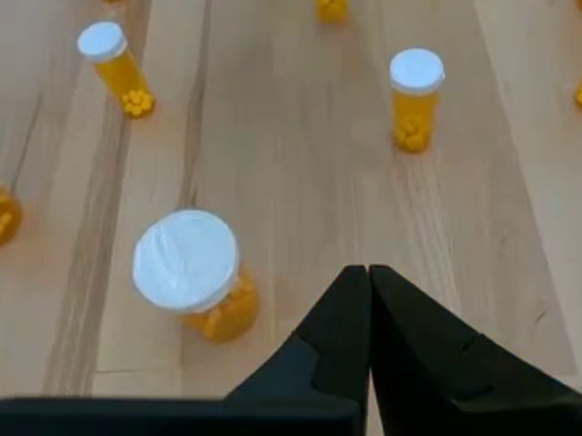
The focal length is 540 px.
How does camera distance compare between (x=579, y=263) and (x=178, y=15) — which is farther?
(x=178, y=15)

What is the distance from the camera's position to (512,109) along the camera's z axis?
1.034ft

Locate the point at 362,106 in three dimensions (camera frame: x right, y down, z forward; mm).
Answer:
(44, -70, 333)

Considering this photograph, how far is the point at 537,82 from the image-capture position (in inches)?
12.64

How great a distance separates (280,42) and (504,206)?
187 mm

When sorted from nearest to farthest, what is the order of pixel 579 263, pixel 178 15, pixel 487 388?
1. pixel 487 388
2. pixel 579 263
3. pixel 178 15

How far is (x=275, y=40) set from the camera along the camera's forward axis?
1.216 feet

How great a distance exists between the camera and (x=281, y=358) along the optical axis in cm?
6.8

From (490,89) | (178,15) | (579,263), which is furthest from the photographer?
(178,15)

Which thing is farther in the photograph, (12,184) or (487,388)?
(12,184)

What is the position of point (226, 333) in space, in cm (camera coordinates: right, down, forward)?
(-3.2, 5.7, 27.3)

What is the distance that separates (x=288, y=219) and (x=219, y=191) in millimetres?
46

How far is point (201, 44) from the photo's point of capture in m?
0.379

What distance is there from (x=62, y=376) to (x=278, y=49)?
239 mm

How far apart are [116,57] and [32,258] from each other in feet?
0.411

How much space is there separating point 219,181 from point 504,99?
0.178 metres

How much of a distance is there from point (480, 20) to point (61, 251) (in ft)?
0.992

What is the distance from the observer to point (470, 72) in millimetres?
332

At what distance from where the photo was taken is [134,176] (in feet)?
1.097

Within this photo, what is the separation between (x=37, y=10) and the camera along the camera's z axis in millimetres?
424

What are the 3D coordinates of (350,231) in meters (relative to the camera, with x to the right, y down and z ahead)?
(0.033, 0.007, 0.296)

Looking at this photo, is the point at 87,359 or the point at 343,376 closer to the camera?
the point at 343,376

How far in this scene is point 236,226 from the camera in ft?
1.009
